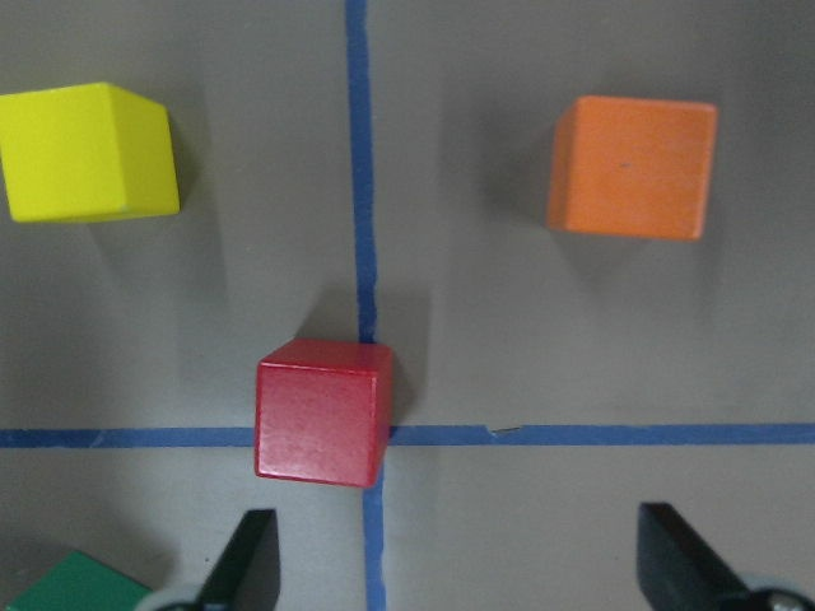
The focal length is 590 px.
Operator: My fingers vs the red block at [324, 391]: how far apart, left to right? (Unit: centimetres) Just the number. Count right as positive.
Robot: -4.6
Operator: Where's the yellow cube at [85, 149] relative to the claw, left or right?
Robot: left
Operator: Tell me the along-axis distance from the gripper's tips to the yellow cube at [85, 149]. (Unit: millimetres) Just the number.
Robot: 79
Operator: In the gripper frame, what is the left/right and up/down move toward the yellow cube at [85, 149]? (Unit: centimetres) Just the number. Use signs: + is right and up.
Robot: (-13.7, 11.0)
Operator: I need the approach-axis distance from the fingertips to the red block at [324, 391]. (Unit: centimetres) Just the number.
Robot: 7.5
